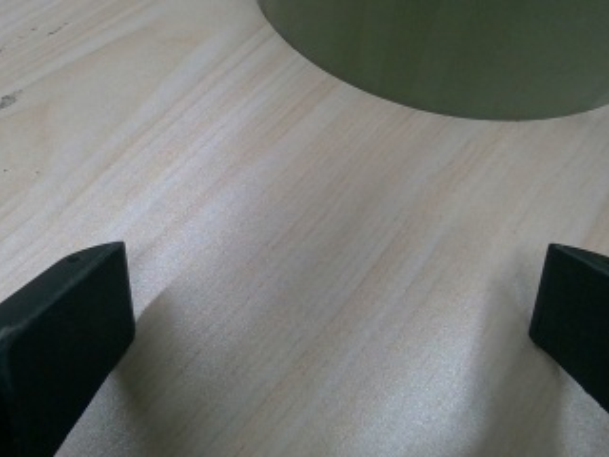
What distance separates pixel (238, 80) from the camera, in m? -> 0.132 metres from the camera.
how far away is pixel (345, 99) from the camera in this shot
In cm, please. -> The camera is 12.9 centimetres from pixel (345, 99).
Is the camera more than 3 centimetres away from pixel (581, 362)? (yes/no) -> Yes
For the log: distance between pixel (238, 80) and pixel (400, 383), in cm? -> roughly 10.1 centimetres
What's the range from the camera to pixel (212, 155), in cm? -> Depth: 11.9 centimetres.
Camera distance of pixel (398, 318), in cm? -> I'd say 9.9 centimetres.
